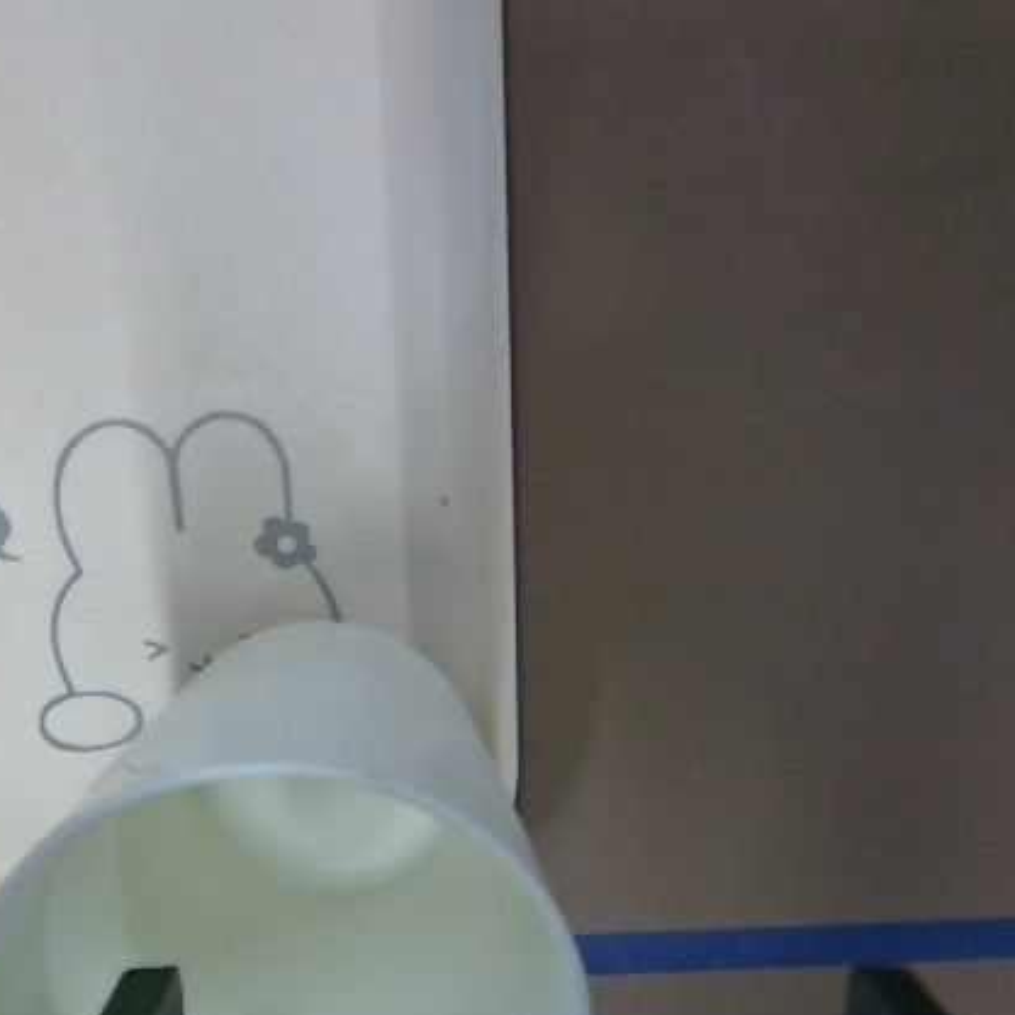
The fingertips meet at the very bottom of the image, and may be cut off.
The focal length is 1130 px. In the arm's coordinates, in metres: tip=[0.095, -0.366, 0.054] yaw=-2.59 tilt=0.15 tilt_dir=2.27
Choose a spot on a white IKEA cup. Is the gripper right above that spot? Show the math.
White IKEA cup: at (305, 840)
Where the gripper would land: (526, 993)
Gap right in the image ~ -0.037 m
Gap up in the image ~ -0.007 m (measured parallel to the ground, though from here the point appears above the landing spot)
Image right, in the arm's axes = (cos(yaw), sin(yaw)) = (cos(-2.59), sin(-2.59)) = (-0.852, -0.524)
Image up, in the arm's axes = (-sin(yaw), cos(yaw)) = (0.524, -0.852)
Move = gap right * image right + gap up * image up = -0.037 * (-0.852, -0.524) + (-0.007) * (0.524, -0.852) = (0.028, 0.025) m
New position = tip + move = (0.095, -0.366) + (0.028, 0.025) = (0.123, -0.341) m
Distance to move = sqrt(0.028**2 + 0.025**2) = 0.038 m
Lined up (within 0.02 m)? 0.038 >= 0.02, so no
